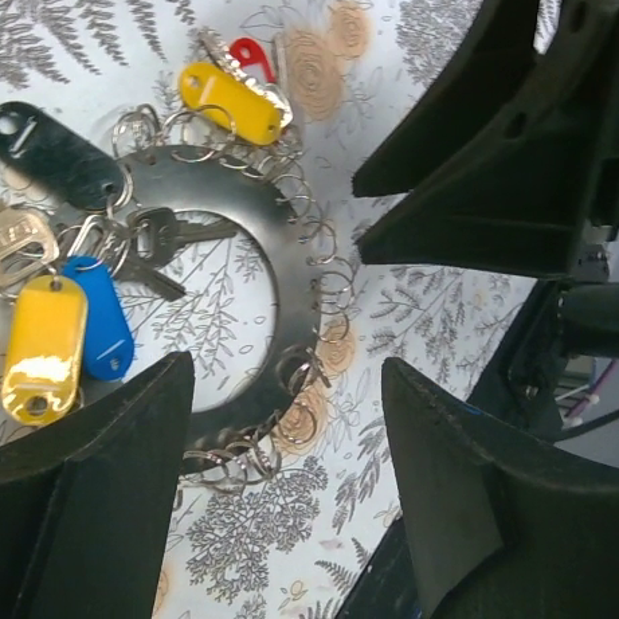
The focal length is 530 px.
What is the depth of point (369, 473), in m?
0.303
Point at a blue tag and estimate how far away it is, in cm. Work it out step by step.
Position in the image: (108, 343)
Endpoints: (86, 256), (114, 379)
Apparent size = √((114 − 86)² + (379 − 256)²) = 126 px
Actual size ≈ 4.7 cm
Distance from the camera = focal length × actual size / apparent size = 530 × 4.7 / 126 = 19.8 cm
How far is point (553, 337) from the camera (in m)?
0.429
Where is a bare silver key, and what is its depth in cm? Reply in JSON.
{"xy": [7, 230], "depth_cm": 17.6}
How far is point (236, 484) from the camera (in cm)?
24.5
